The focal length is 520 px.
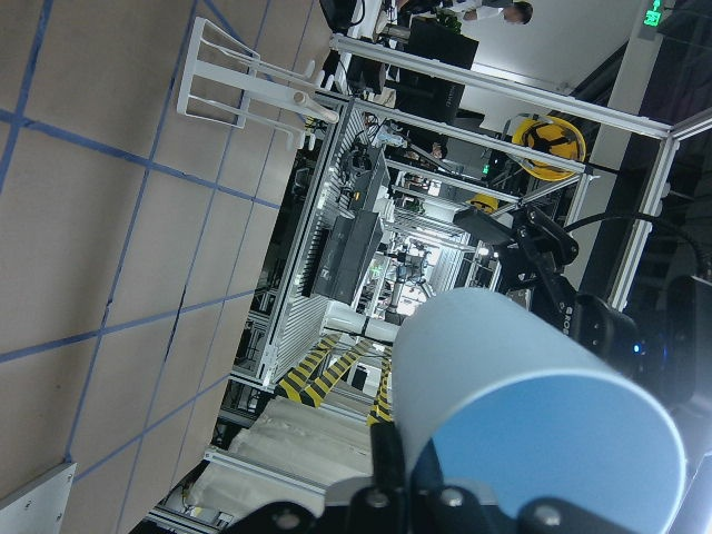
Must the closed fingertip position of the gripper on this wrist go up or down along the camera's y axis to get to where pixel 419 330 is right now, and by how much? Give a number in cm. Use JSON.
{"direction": "up", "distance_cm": 3.6}

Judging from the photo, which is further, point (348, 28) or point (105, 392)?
point (348, 28)

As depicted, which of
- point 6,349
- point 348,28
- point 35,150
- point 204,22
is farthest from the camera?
point 348,28

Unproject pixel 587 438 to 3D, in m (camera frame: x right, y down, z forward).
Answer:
(0.072, 0.053, 0.161)

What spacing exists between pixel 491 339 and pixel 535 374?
0.025 meters

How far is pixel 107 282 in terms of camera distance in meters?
0.685

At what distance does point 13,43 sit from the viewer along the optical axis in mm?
429

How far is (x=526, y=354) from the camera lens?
13.0cm

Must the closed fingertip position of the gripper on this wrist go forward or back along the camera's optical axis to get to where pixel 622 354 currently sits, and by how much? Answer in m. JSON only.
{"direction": "forward", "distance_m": 0.174}

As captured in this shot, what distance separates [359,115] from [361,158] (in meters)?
0.180

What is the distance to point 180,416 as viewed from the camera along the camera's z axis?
114.2cm

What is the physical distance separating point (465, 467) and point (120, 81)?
577 mm

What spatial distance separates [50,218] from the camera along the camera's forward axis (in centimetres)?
54.0

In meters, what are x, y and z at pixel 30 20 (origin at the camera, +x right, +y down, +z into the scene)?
(-0.281, -0.212, 0.438)

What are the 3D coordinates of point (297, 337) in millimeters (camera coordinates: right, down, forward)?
(-290, 324, 2440)

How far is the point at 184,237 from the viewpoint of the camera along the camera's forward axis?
0.869 m

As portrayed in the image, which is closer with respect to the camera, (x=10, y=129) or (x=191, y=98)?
(x=10, y=129)

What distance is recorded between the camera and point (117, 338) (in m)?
0.755

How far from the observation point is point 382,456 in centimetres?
13.5

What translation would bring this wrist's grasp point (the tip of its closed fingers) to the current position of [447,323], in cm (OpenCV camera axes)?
(1.6, -4.0, 0.6)

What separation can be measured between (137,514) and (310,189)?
1.250m

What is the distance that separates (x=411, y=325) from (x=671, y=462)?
88 millimetres

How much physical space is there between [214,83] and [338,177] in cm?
135.3

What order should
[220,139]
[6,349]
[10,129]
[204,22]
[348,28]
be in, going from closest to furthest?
1. [10,129]
2. [6,349]
3. [204,22]
4. [220,139]
5. [348,28]

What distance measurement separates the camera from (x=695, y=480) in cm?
39.4

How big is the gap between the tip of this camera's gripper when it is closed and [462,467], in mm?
37

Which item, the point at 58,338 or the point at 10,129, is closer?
the point at 10,129
